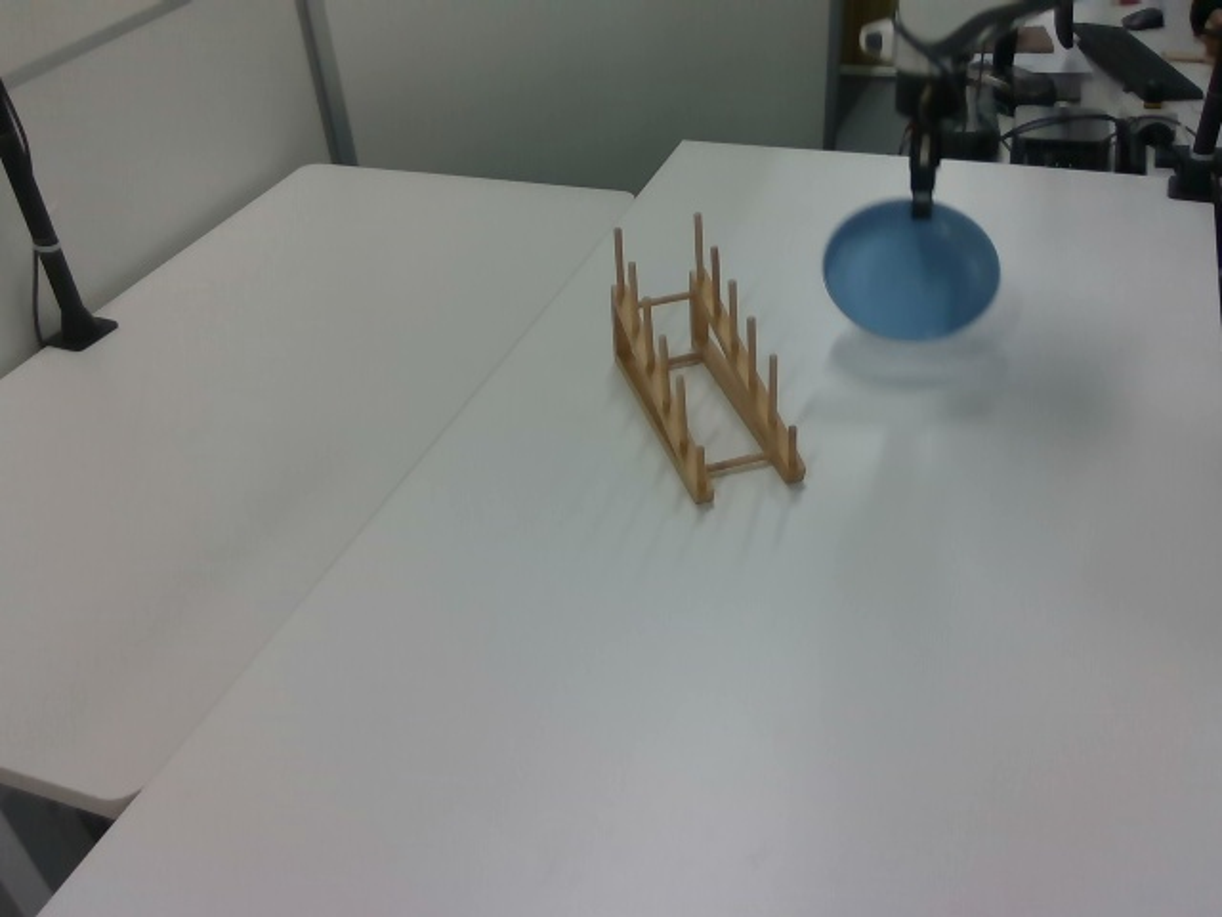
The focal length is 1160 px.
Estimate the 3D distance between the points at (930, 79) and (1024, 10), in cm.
25.6
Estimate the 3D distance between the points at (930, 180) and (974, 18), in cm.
25.6
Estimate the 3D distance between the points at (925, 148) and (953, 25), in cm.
21.6
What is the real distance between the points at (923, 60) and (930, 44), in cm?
12.8
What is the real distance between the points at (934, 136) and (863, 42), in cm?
13.6
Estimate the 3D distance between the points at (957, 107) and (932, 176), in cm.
7.6
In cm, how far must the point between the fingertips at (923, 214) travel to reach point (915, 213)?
1.4
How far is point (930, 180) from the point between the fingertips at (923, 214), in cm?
8.1
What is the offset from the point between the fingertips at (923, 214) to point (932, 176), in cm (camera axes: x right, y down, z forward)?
-1.2, -2.5, -8.6
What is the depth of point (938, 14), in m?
1.083
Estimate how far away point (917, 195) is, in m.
1.353
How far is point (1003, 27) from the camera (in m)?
1.116
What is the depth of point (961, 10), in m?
1.069
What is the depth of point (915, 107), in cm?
127.3
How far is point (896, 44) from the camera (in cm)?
124.8
